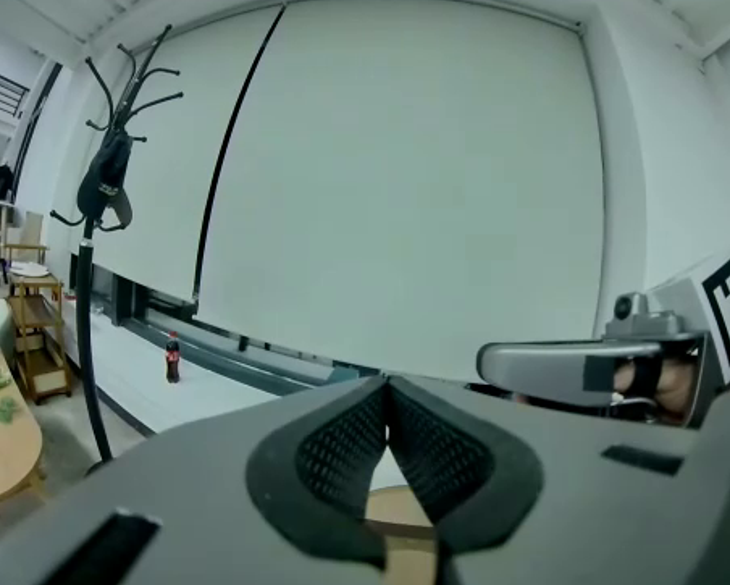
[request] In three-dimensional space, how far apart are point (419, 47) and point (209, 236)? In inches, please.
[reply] 51.3
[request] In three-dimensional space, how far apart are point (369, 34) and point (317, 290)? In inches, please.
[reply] 48.9
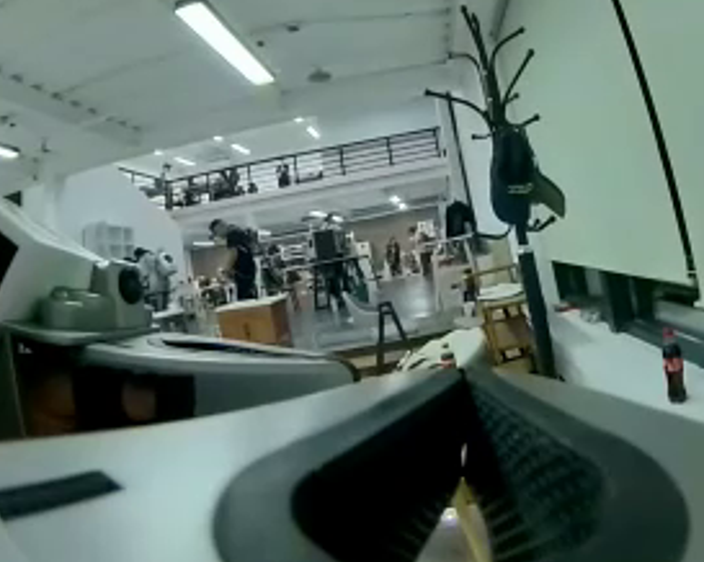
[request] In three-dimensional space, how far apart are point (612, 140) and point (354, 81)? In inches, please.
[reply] 130.7
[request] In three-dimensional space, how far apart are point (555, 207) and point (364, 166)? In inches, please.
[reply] 146.0
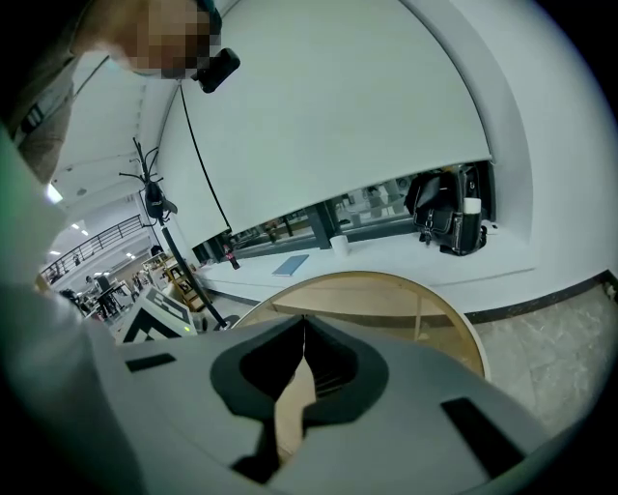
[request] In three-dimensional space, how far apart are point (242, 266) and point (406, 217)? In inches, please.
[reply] 52.3
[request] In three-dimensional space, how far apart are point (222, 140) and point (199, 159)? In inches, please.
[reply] 17.4
